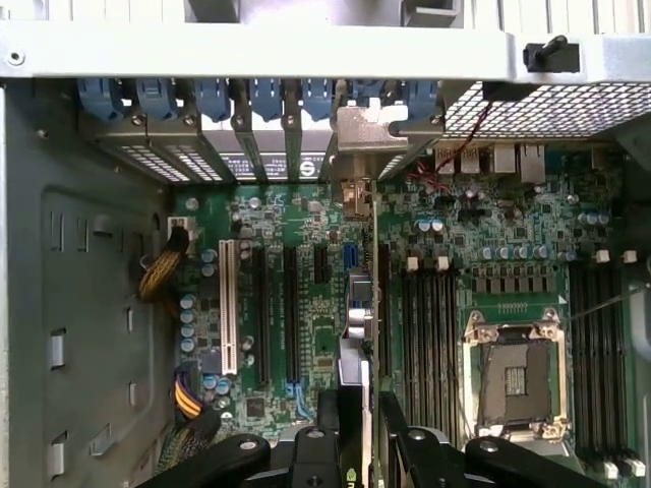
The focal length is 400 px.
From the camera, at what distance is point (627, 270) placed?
0.944 ft

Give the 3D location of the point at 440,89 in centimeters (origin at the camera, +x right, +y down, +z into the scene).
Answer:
(4.7, -6.4, 16.1)

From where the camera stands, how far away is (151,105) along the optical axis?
0.147 m

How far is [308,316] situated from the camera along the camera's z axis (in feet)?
0.892

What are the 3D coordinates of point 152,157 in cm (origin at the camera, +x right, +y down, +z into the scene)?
(-8.3, -4.4, 19.1)

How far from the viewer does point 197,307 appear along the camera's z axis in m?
0.264

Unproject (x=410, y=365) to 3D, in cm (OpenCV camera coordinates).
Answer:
(5.9, 8.0, 27.4)

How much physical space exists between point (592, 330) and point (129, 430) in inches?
11.98

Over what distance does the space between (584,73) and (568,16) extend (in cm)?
25.7

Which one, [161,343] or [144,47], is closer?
[144,47]

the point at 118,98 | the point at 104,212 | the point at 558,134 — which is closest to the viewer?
the point at 118,98

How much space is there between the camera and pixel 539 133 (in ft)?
0.795

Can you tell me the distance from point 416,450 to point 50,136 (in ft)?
0.510

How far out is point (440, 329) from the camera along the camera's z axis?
27.5 centimetres

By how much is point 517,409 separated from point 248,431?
18.7 cm

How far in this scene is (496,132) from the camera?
0.238 metres

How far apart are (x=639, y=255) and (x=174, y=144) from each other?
0.314 m

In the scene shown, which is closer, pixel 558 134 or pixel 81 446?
pixel 81 446

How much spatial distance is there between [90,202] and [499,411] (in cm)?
28.1

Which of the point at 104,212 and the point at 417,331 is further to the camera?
the point at 417,331

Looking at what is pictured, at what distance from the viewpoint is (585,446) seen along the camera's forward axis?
28.3 cm

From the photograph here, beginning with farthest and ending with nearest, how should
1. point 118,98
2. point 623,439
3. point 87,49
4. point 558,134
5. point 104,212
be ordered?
point 623,439 > point 558,134 > point 104,212 > point 118,98 > point 87,49

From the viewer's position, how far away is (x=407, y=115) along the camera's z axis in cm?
16.2
